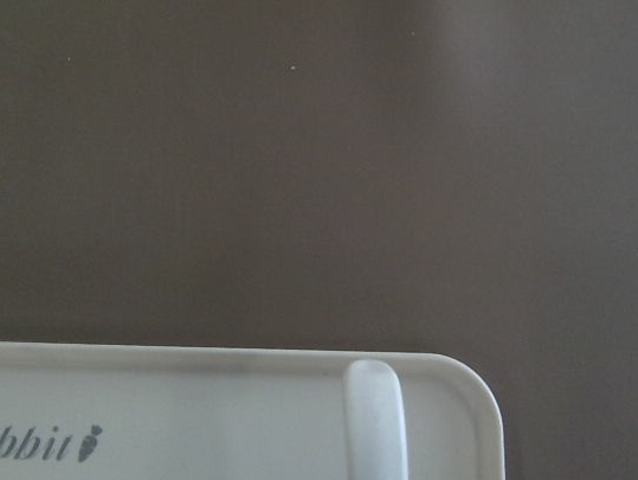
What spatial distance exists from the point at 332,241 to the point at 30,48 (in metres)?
0.213

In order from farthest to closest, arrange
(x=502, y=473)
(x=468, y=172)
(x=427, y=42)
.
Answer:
(x=427, y=42) → (x=468, y=172) → (x=502, y=473)

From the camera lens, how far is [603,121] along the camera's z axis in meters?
0.310

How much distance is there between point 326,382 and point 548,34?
0.793 ft

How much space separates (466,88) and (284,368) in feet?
0.618

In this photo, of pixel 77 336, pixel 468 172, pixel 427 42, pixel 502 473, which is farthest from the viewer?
pixel 427 42

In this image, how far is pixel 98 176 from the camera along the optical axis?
1.006 ft

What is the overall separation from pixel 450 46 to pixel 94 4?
0.707 ft

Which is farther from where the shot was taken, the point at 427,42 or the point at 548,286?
the point at 427,42

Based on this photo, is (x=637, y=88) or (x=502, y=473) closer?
(x=502, y=473)

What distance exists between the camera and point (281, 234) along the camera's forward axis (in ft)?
0.966

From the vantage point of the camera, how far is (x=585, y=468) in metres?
0.256

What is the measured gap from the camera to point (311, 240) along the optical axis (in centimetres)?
29.3

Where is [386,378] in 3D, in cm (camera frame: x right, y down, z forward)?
(2.6, 5.4, 21.3)

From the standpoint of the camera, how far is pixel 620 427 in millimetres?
261

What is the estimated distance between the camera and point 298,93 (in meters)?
0.319

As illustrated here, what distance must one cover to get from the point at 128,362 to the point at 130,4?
0.699ft

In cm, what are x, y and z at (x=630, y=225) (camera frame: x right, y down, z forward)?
(16.8, -0.8, 29.1)

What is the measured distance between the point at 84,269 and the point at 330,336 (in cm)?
13.3

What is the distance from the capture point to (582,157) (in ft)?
0.997

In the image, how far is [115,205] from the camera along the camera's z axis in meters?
0.301

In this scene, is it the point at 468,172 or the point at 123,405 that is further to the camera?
the point at 468,172

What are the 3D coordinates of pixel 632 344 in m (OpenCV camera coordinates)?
(0.159, 0.053, 0.273)
